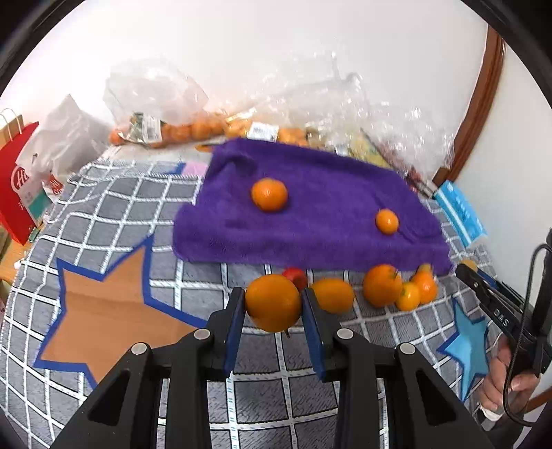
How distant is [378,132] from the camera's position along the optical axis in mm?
371

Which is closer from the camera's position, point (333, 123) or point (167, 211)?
point (167, 211)

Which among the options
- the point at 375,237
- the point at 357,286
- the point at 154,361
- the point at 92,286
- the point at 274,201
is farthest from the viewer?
the point at 375,237

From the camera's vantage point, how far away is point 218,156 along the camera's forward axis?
238 millimetres

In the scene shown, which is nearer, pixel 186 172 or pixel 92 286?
pixel 92 286

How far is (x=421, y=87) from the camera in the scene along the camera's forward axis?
35.0 centimetres

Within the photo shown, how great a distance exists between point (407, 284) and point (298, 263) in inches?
4.89

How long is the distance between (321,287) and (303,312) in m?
0.08

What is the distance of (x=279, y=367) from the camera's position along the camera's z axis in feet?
0.46

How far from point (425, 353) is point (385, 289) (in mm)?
98

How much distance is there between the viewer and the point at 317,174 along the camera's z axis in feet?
1.11

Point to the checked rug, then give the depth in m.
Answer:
[114,214], 0.200 m

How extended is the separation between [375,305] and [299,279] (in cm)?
8.7

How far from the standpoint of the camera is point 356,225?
272 millimetres

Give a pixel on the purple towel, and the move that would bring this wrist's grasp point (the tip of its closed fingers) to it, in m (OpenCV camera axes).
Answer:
(310, 207), offset (0.050, -0.078, 0.145)

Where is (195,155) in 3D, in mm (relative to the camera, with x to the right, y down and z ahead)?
(-126, -138, 313)

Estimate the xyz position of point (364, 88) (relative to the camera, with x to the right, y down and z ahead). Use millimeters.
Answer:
(217, -353, 370)

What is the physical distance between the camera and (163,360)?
0.06m

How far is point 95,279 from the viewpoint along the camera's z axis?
0.15m
